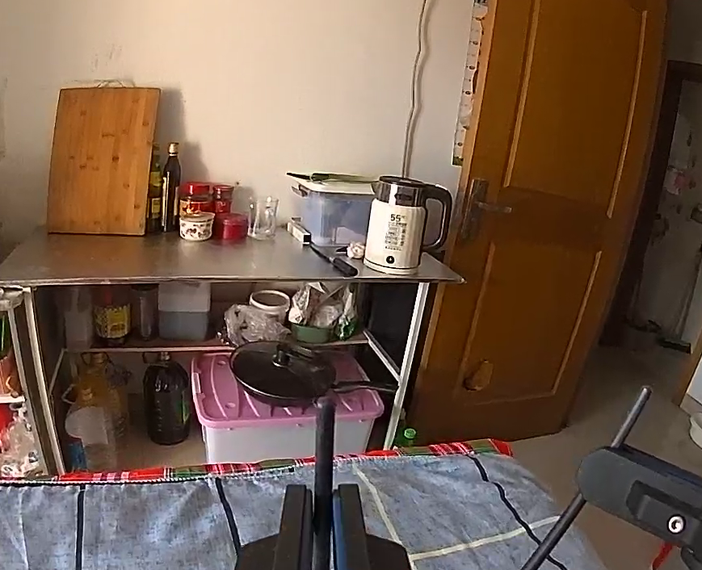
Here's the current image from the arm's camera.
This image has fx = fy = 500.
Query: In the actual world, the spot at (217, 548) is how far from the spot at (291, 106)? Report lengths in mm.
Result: Approximately 1353 mm.
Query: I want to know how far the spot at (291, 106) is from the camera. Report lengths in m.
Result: Roughly 1.495 m.
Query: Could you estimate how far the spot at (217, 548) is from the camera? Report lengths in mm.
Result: The depth is 425 mm.
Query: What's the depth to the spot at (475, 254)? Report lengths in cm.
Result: It's roughly 148.3 cm from the lens.
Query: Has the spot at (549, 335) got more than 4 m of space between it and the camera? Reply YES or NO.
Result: NO
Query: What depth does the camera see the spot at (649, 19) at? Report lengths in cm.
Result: It's about 138.0 cm away.
